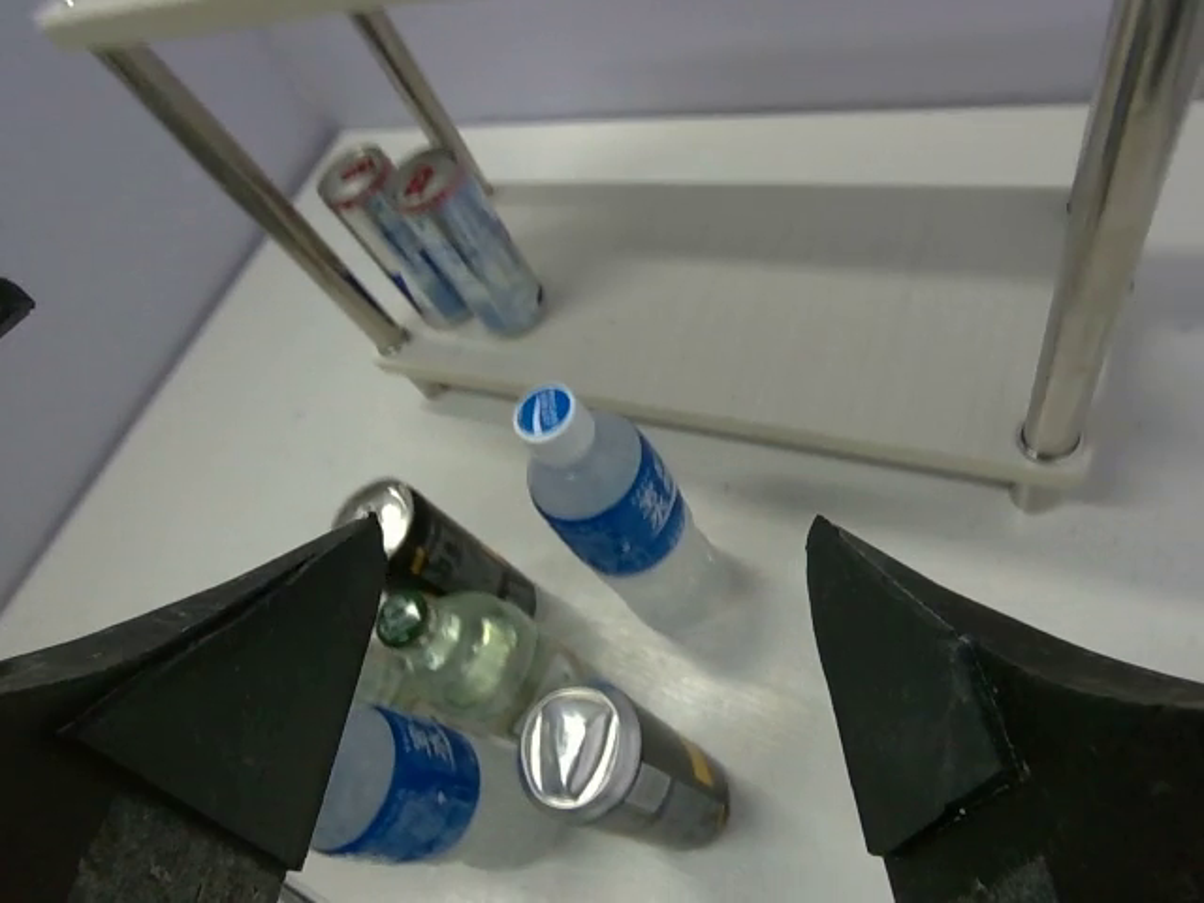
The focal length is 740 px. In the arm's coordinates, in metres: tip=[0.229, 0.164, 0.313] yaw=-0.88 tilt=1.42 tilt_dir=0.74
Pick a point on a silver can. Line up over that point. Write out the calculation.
Silver can: pixel (604, 766)
Spot straight below the gripper: (812, 759)
Gap right in the image ≈ -0.061 m
Gap up in the image ≈ -0.020 m
Image right, in the arm's axes = (cos(yaw), sin(yaw)) = (cos(-0.88), sin(-0.88)) = (0.637, -0.771)
Image up, in the arm's axes = (-sin(yaw), cos(yaw)) = (0.771, 0.637)
Move = gap right · image right + gap up · image up = -0.061 · (0.637, -0.771) + (-0.020) · (0.771, 0.637) = (-0.054, 0.034) m
Goal = tip + move = (0.229, 0.164) + (-0.054, 0.034) = (0.175, 0.198) m
Length of the move = √((-0.054)² + 0.034²) = 0.064 m
Lined up to begin with (within 0.02 m)? 0.064 ≥ 0.02, so no
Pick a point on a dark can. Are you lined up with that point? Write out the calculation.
Dark can: pixel (437, 555)
Spot straight below the gripper: (812, 759)
Gap right in the image ≈ -0.169 m
Gap up in the image ≈ 0.094 m
Image right, in the arm's axes = (cos(yaw), sin(yaw)) = (cos(-0.88), sin(-0.88)) = (0.637, -0.771)
Image up, in the arm's axes = (-sin(yaw), cos(yaw)) = (0.771, 0.637)
Move = gap right · image right + gap up · image up = -0.169 · (0.637, -0.771) + 0.094 · (0.771, 0.637) = (-0.035, 0.190) m
Goal = tip + move = (0.229, 0.164) + (-0.035, 0.190) = (0.194, 0.354) m
Length of the move = √((-0.035)² + 0.190²) = 0.193 m
Lined up (within 0.02 m)? 0.193 ≥ 0.02, so no
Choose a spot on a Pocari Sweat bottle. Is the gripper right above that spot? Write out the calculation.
Pocari Sweat bottle: pixel (604, 490)
Spot straight below the gripper: (812, 759)
Gap right in the image ≈ -0.054 m
Gap up in the image ≈ 0.090 m
Image right, in the arm's axes = (cos(yaw), sin(yaw)) = (cos(-0.88), sin(-0.88)) = (0.637, -0.771)
Image up, in the arm's axes = (-sin(yaw), cos(yaw)) = (0.771, 0.637)
Move = gap right · image right + gap up · image up = -0.054 · (0.637, -0.771) + 0.090 · (0.771, 0.637) = (0.035, 0.099) m
Goal = tip + move = (0.229, 0.164) + (0.035, 0.099) = (0.264, 0.263) m
Length of the move = √(0.035² + 0.099²) = 0.105 m
Lined up (within 0.02 m)? 0.105 ≥ 0.02, so no
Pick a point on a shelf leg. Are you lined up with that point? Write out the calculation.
Shelf leg: pixel (1156, 36)
Spot straight below the gripper: (812, 759)
Gap right in the image ≈ 0.152 m
Gap up in the image ≈ 0.142 m
Image right, in the arm's axes = (cos(yaw), sin(yaw)) = (cos(-0.88), sin(-0.88)) = (0.637, -0.771)
Image up, in the arm's axes = (-sin(yaw), cos(yaw)) = (0.771, 0.637)
Move = gap right · image right + gap up · image up = 0.152 · (0.637, -0.771) + 0.142 · (0.771, 0.637) = (0.206, -0.027) m
Goal = tip + move = (0.229, 0.164) + (0.206, -0.027) = (0.435, 0.137) m
Length of the move = √(0.206² + (-0.027)²) = 0.208 m
Lined up (within 0.02 m)? 0.208 ≥ 0.02, so no
